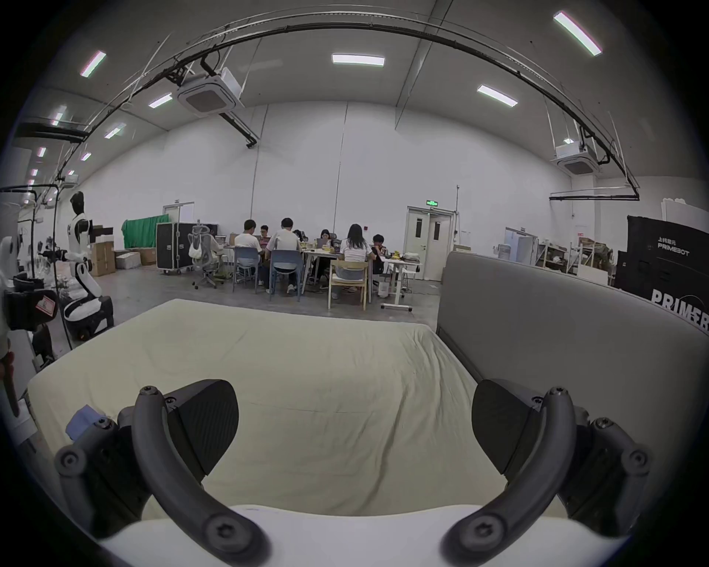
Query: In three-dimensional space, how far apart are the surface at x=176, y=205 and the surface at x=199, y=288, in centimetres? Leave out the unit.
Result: 494.3
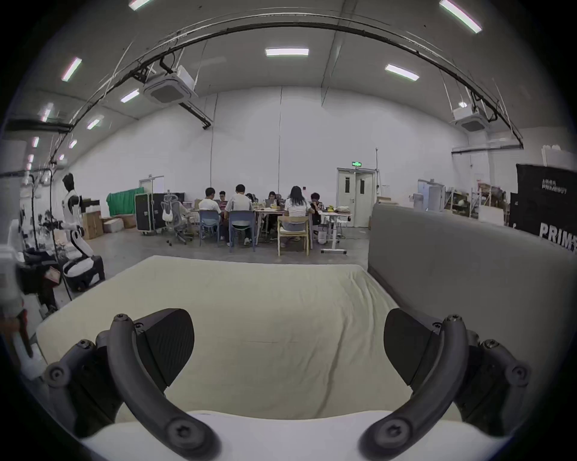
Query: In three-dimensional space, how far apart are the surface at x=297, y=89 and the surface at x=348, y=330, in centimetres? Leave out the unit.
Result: 730.3
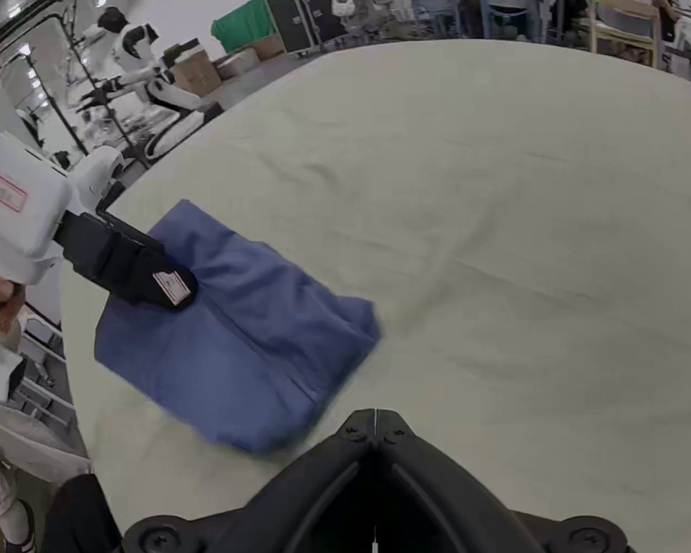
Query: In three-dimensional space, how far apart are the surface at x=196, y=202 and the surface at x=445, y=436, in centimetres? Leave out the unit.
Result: 55.9
